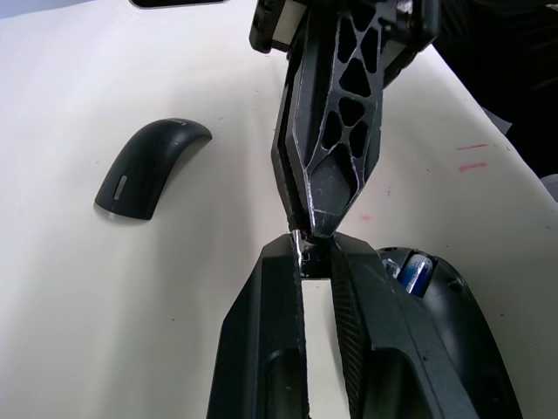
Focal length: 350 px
**Question:** Relative to the camera, where is the tiny receiver? Axes are x right, y down, z forward; units are cm.
**Answer:** 0.6, 1.0, 9.2

**Question:** Along the camera axes (x right, y down, z forward), how far is the blue battery from the camera in each direction? Give signed values in cm.
**Answer:** 7.2, 3.2, 17.7

